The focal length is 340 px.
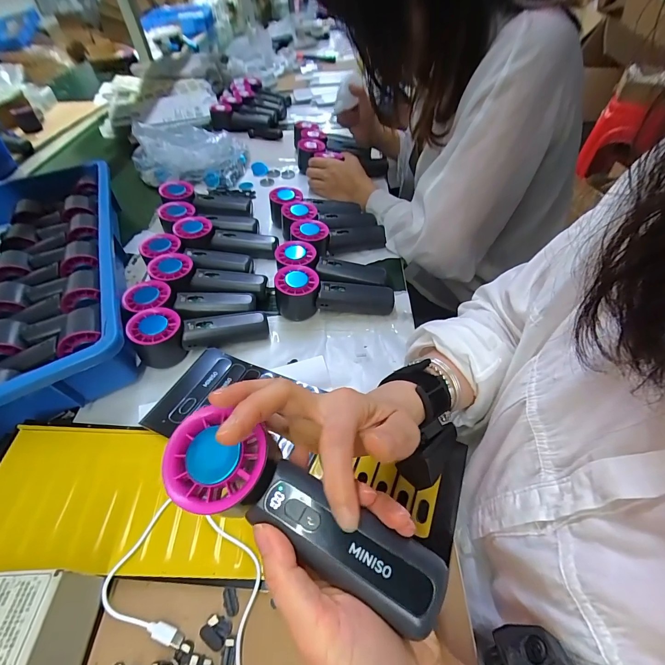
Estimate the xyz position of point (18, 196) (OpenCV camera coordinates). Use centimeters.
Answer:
(-59.5, -25.8, 65.2)

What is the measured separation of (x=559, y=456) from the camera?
22.1cm

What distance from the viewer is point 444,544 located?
0.303m

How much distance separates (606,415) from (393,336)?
260mm

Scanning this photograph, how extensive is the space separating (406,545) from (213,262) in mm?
440

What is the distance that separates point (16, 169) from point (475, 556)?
1219mm

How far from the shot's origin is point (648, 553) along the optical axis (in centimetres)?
16.1

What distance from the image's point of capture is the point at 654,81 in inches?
65.12

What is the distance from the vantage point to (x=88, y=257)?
1.606 feet

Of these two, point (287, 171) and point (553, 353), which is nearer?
point (553, 353)

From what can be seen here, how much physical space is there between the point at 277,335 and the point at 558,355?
1.020 feet

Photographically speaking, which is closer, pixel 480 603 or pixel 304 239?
pixel 480 603

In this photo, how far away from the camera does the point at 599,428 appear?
20.4cm

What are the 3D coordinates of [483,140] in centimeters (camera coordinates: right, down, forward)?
(19.1, -24.3, 43.5)

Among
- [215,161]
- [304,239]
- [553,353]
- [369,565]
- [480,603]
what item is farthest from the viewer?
[215,161]

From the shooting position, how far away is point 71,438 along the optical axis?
0.319m

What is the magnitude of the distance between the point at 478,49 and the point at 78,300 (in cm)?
61.3

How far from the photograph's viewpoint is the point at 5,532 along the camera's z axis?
28.0 centimetres

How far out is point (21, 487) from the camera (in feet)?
0.970

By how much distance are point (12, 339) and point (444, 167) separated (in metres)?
0.577

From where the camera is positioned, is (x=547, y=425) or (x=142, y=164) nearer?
(x=547, y=425)

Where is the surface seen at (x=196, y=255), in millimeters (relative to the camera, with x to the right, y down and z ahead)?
(-201, -113, 508)

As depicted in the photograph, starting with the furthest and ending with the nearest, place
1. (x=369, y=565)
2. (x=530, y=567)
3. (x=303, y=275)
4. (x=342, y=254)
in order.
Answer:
(x=342, y=254) > (x=303, y=275) > (x=530, y=567) > (x=369, y=565)
